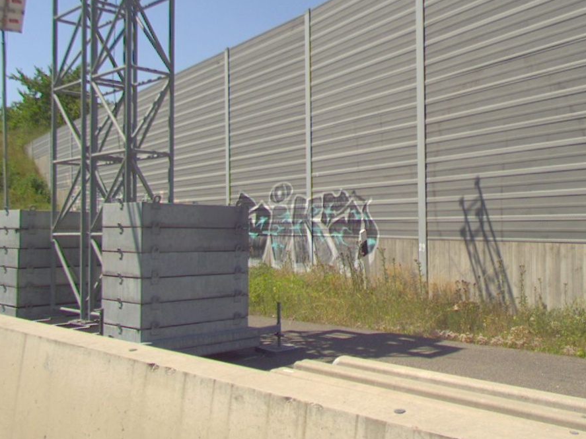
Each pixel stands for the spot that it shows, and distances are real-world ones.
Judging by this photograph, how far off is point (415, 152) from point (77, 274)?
589 centimetres

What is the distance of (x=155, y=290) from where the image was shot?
641cm

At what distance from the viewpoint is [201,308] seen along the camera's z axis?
6733 millimetres

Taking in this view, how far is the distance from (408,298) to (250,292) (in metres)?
3.56

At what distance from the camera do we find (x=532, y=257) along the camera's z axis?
30.1 feet

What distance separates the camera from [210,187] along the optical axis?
19129mm

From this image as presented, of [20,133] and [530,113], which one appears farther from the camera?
[20,133]

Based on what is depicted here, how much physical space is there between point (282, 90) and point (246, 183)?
2773mm

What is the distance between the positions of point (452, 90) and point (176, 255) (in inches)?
238

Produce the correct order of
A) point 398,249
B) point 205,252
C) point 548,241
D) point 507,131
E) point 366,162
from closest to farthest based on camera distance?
point 205,252
point 548,241
point 507,131
point 398,249
point 366,162

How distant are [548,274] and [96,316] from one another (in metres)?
5.91

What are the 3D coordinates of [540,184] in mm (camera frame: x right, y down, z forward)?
(3474, -478, 9003)

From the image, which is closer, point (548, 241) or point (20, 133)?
point (548, 241)

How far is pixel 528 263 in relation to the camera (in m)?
9.24

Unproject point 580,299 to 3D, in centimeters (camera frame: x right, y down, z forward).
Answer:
(379, 102, 842)

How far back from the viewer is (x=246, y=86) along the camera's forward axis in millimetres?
17359

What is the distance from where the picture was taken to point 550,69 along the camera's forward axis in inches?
347

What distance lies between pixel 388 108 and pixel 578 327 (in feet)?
18.8

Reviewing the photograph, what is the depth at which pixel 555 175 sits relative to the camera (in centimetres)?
875

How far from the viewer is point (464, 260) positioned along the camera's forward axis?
1039 centimetres

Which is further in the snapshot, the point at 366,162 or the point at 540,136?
the point at 366,162

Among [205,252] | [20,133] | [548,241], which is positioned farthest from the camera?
[20,133]

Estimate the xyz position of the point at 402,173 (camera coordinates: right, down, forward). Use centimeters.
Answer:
(199, -81, 1178)
